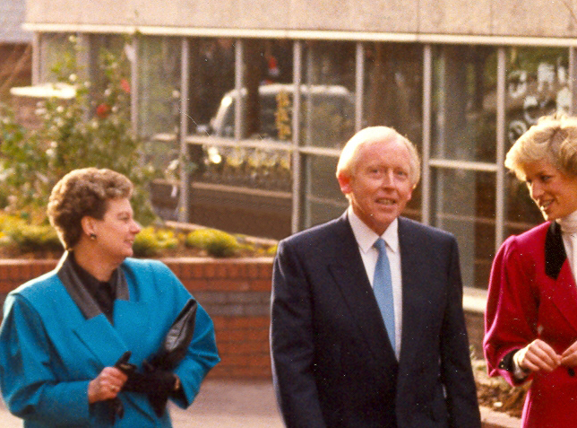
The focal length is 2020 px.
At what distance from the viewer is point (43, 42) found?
24189 mm

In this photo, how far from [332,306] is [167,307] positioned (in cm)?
53

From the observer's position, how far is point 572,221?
18.8 feet

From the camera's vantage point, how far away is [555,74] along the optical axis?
52.5 ft

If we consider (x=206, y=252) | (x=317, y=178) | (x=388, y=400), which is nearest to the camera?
(x=388, y=400)

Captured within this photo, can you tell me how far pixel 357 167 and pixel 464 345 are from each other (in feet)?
2.04

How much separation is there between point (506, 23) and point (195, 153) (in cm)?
591

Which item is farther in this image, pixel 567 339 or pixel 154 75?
pixel 154 75

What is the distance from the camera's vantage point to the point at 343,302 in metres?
5.58

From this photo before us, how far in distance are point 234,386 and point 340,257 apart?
9.15 m

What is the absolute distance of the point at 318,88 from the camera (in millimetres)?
19227

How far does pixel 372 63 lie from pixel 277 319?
506 inches

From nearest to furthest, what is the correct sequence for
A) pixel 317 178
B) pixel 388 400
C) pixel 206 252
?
pixel 388 400 < pixel 206 252 < pixel 317 178

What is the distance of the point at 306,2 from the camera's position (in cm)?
1903

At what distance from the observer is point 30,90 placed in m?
23.0

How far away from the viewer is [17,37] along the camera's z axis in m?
36.0

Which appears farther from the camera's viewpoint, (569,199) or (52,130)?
(52,130)

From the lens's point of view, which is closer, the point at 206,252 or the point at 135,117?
the point at 206,252

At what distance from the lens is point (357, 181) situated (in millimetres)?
5555

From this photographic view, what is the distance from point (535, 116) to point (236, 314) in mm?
2988

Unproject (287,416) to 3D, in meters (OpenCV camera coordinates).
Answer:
(0.00, 0.56, 5.55)

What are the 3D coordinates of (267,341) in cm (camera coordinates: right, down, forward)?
(-16, 99, 1571)

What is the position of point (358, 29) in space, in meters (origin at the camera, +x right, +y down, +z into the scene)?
(0.63, -1.66, 18.30)
